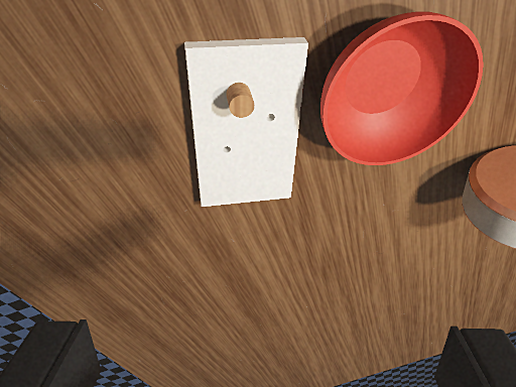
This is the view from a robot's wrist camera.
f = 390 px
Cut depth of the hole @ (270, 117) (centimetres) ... 0.5
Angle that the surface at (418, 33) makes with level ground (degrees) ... 34
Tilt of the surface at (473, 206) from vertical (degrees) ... 3
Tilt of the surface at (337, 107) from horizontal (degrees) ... 36
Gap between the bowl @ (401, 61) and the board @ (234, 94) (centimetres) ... 1.2
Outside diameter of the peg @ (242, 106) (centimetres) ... 1.4
